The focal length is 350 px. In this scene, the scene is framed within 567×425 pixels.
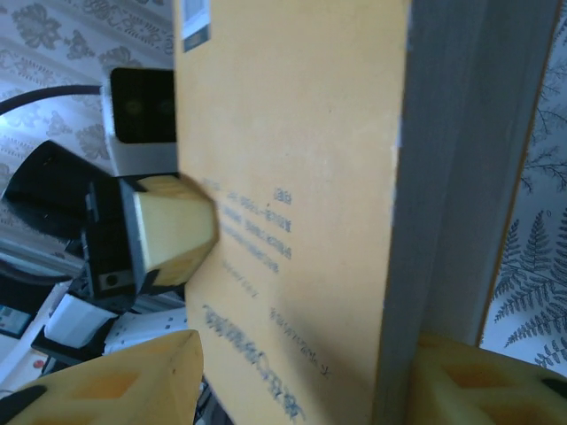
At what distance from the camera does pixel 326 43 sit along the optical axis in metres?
0.07

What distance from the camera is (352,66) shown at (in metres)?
0.06

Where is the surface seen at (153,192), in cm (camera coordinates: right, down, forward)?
(-5.8, -0.9, 15.1)

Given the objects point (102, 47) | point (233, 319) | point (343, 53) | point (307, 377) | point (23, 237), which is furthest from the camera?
point (23, 237)

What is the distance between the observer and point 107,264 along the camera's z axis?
0.627ft

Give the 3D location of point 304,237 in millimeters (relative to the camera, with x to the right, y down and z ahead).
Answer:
(4, 6, 83)

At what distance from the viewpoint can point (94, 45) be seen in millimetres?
579

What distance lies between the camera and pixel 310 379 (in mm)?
87

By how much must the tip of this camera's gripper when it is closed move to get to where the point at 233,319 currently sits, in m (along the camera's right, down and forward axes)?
(-0.021, 0.005, 0.037)

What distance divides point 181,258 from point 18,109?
67.6 cm

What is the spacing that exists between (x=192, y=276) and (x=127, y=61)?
554 mm

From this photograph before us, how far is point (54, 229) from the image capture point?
0.25 m

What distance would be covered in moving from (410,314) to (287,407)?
0.05m

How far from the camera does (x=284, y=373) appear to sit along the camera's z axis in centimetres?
9.9

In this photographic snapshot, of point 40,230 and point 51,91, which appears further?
point 51,91

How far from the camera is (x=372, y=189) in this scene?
63 millimetres

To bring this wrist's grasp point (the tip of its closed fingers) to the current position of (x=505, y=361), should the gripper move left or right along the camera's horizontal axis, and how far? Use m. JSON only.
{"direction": "right", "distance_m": 0.043}

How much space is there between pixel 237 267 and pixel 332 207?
0.191 feet

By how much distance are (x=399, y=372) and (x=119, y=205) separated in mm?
170

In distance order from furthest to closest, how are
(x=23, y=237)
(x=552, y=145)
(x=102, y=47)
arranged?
(x=23, y=237) → (x=102, y=47) → (x=552, y=145)

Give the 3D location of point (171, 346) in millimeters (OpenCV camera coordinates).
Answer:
(-26, 31, 79)

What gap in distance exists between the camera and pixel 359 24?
62 mm

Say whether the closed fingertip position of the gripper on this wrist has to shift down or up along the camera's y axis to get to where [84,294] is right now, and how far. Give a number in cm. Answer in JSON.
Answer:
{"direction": "down", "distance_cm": 4.0}

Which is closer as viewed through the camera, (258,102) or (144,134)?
(258,102)

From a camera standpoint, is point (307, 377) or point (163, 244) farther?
point (163, 244)

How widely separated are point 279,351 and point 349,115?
0.227ft

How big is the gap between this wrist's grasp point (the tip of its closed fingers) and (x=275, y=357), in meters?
0.01
